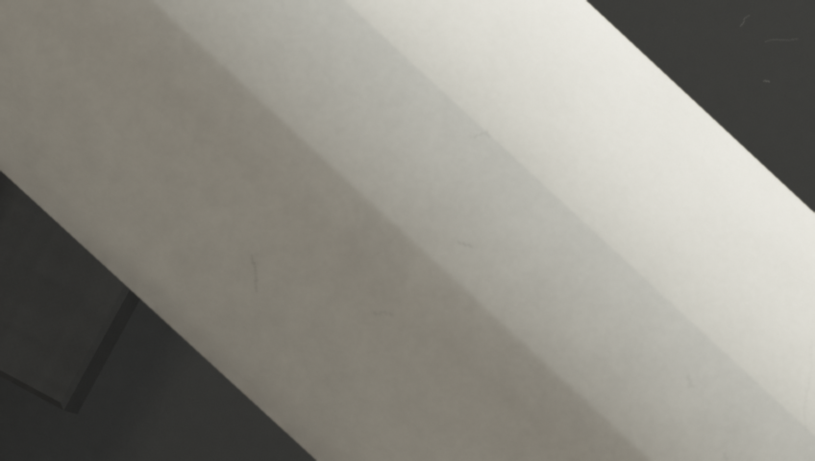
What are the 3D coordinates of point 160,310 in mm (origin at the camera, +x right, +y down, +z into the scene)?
(-36, 12, 322)

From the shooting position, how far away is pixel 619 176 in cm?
29.7

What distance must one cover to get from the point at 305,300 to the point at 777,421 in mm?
64

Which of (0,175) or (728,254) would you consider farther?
(0,175)

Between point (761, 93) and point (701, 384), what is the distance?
1164 mm

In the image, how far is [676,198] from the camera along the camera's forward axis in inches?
11.80

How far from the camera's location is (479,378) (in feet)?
0.96

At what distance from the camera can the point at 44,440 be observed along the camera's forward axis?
142.4 centimetres

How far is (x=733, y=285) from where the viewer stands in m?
0.30

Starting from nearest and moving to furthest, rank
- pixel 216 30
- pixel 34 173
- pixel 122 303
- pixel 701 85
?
pixel 216 30 → pixel 34 173 → pixel 122 303 → pixel 701 85

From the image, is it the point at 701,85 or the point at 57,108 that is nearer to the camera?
the point at 57,108

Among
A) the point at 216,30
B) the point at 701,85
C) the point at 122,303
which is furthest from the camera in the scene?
the point at 701,85

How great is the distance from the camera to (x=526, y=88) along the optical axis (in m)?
0.30

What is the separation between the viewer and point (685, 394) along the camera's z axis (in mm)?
293

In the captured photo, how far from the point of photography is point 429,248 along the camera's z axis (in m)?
0.29

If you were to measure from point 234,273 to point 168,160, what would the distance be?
0.059 feet

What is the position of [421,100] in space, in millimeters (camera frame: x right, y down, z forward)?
(2, -17, 292)

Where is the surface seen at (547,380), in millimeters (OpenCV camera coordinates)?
(18, 20, 292)

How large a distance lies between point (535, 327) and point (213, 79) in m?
0.05

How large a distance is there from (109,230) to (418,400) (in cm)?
4.9

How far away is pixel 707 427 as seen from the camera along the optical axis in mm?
293

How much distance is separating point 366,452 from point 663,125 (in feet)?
0.20
